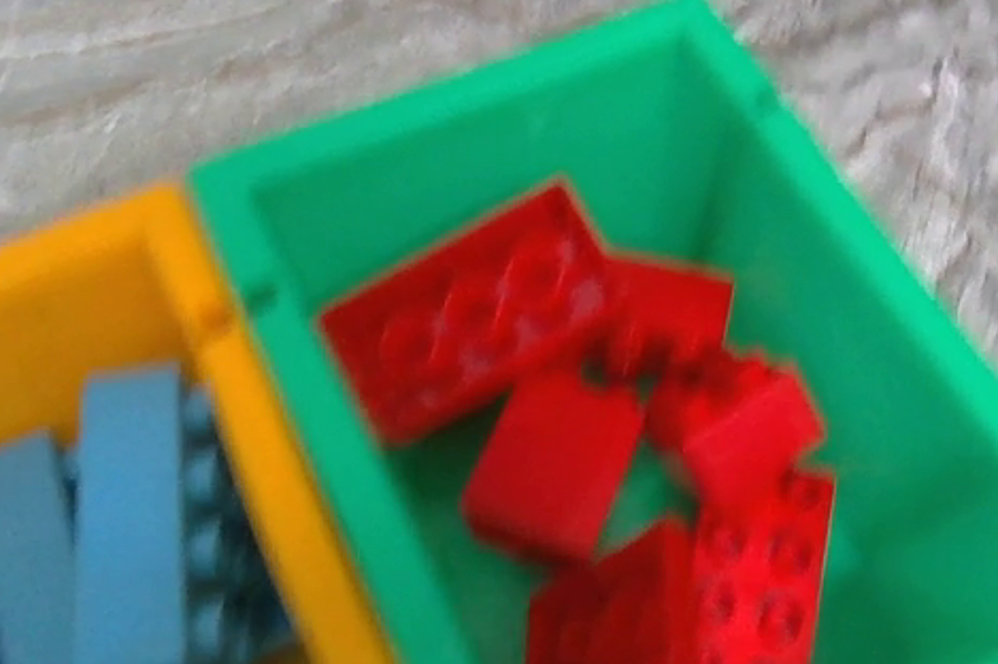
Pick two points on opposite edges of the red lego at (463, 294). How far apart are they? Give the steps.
Physical size ≈ 3.4 cm
Edge pixels: (438, 247), (511, 382)
Apparent size = √((511 - 438)² + (382 - 247)²) = 153 px
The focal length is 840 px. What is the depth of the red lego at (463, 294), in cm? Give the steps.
Distance = focal length × physical size / apparent size = 840 × 3.4 / 153 = 18.7 cm
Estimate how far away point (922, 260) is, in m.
0.260
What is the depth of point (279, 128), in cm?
26.4
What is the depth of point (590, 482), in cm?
19.1
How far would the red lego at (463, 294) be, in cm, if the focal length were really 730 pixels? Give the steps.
Distance = focal length × physical size / apparent size = 730 × 3.4 / 153 = 16.2 cm
